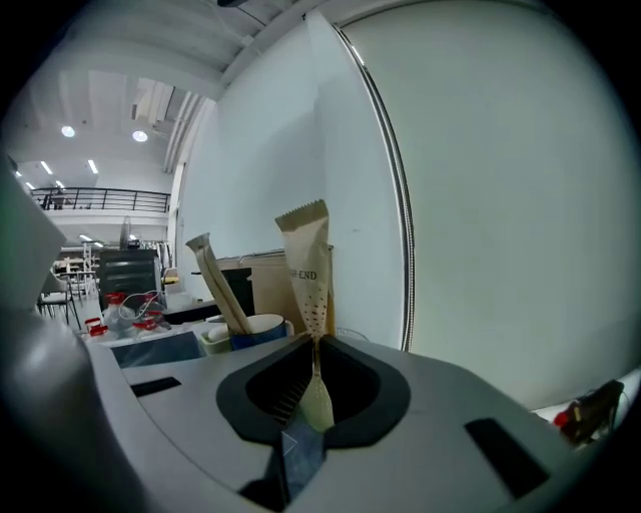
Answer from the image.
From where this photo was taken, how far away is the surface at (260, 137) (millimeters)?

406mm.

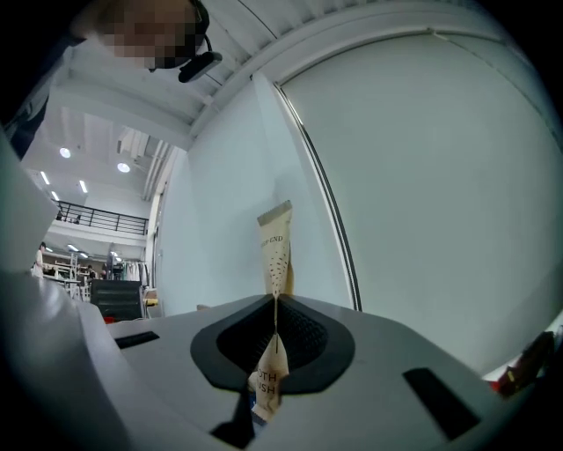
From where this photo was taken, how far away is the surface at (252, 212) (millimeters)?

484mm.

